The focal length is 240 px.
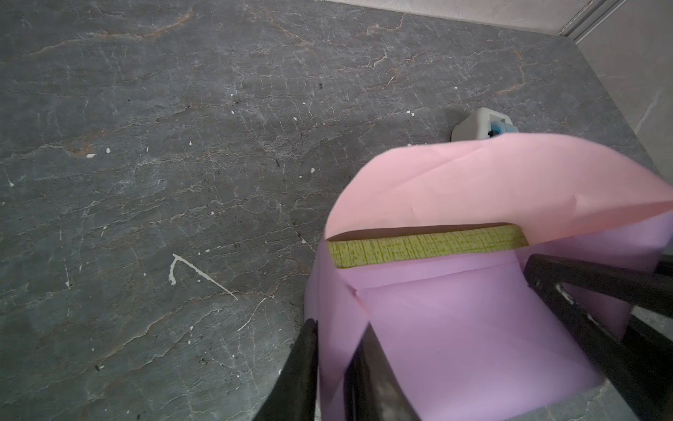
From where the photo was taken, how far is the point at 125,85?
26.0 cm

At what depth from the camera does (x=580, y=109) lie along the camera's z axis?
432 mm

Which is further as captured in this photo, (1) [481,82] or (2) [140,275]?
(1) [481,82]

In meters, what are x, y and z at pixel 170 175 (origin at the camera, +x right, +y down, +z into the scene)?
(-0.166, -0.023, 0.236)

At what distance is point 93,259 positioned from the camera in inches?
7.81

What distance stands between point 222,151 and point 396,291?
22.9 cm

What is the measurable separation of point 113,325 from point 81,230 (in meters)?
0.084

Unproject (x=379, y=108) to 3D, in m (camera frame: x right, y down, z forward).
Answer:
(0.061, -0.119, 0.327)

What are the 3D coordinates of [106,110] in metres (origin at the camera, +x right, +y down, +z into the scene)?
(-0.241, -0.087, 0.245)

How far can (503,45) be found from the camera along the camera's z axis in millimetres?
452

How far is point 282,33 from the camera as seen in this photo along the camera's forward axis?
33.8 cm

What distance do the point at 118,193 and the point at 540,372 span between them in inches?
12.81

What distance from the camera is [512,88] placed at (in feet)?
1.343

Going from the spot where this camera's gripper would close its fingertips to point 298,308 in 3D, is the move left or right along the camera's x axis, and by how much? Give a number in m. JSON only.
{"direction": "left", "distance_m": 0.034}

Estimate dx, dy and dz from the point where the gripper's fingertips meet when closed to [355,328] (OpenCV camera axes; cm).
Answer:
(0.7, -1.5, -2.3)

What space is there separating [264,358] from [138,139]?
237 mm

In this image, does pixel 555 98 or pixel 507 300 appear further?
pixel 555 98

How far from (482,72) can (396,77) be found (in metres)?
0.175

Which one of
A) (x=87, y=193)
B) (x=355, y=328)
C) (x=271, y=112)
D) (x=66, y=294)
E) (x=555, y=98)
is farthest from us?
(x=555, y=98)

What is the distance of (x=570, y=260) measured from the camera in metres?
0.113

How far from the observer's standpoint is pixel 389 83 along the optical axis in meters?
0.349

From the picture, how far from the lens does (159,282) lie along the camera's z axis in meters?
0.202

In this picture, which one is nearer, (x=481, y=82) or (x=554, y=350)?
(x=554, y=350)

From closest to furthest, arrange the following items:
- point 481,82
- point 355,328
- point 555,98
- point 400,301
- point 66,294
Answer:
point 355,328, point 400,301, point 66,294, point 481,82, point 555,98

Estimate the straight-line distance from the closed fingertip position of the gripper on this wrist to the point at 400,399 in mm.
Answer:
48

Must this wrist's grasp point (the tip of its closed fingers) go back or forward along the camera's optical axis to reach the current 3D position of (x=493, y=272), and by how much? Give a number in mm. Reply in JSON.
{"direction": "forward", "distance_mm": 31}

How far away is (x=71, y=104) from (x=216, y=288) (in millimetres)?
236
